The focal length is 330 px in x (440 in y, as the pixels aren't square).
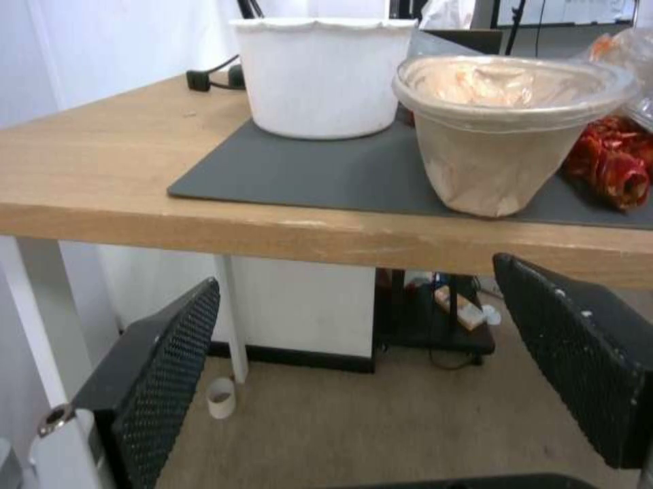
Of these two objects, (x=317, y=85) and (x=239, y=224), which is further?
(x=317, y=85)

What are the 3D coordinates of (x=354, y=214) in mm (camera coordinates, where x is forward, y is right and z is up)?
(246, 21, 18)

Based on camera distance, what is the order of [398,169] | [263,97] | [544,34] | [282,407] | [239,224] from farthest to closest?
1. [544,34]
2. [282,407]
3. [263,97]
4. [398,169]
5. [239,224]

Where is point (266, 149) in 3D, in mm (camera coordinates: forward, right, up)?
(360, -65, 80)

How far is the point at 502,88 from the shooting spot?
30.8 centimetres

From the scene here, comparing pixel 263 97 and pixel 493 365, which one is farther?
pixel 493 365

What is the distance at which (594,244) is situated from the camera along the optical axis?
210 millimetres

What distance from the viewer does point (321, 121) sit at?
1.196ft

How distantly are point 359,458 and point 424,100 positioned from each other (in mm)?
903

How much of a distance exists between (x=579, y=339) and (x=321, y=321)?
105.4 cm

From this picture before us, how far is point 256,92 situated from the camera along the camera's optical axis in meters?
0.371

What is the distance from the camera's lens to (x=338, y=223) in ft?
0.772

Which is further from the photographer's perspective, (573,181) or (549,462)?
(549,462)

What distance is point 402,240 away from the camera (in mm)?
227

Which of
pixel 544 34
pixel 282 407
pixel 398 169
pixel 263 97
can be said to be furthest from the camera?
pixel 544 34

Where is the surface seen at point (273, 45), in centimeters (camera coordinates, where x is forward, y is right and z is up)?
(33.1, -5.3, 15.2)

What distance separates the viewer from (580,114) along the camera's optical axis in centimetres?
16.6

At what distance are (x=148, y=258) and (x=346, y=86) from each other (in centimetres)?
96.4

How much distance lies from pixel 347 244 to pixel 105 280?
116.8 cm

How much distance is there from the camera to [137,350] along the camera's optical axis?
8.1cm

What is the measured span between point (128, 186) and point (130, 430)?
27.5cm

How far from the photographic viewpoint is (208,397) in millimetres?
1041
